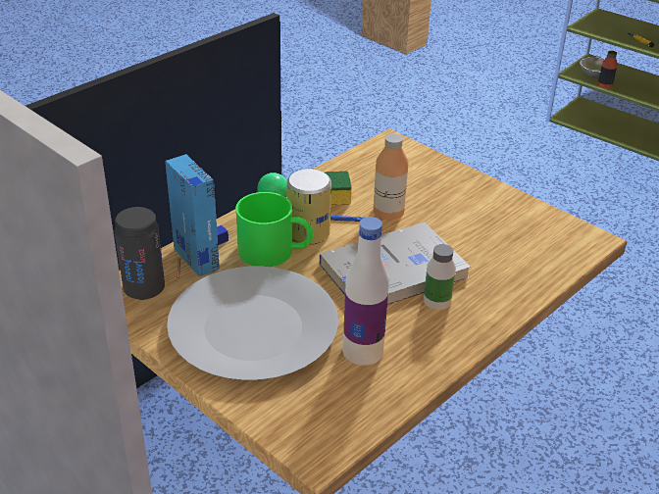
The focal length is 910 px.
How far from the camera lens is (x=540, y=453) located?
2.050 metres

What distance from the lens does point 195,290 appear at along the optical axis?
1418 millimetres

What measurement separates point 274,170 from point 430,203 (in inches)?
25.04

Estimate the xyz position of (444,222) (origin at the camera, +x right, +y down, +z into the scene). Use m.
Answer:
(0.203, -0.042, 1.608)

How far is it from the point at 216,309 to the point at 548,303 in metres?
0.521

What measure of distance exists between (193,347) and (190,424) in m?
0.822

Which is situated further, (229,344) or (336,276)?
(336,276)

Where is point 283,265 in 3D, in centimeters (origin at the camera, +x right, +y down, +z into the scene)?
(-7.5, 3.0, 150.2)

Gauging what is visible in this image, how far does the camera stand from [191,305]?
1396mm

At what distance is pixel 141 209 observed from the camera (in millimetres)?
1379

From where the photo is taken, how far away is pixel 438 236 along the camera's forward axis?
153.5cm

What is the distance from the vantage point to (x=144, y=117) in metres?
1.825

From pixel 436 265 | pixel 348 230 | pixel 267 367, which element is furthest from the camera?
pixel 348 230

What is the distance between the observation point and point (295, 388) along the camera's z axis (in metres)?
1.278

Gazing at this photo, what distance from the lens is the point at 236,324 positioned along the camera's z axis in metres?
1.376

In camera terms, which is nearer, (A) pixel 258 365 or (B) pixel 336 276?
(A) pixel 258 365

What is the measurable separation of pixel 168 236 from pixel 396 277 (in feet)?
2.462
